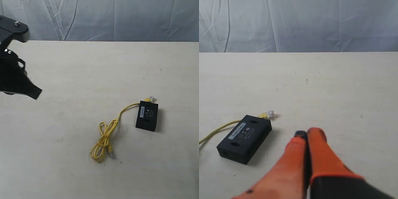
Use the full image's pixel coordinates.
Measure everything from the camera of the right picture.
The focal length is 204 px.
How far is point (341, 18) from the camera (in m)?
0.730
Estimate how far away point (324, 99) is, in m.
0.462
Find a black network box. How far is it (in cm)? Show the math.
Pixel: (245, 138)
Edge pixels: (228, 159), (259, 117)
Size in the image = √((259 - 228)² + (159 - 117)²) = 52 px
Actual size ≈ 8.8 cm
Distance = focal length × actual size / size in the image = 204 × 8.8 / 52 = 34.5 cm
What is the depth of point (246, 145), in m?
0.332
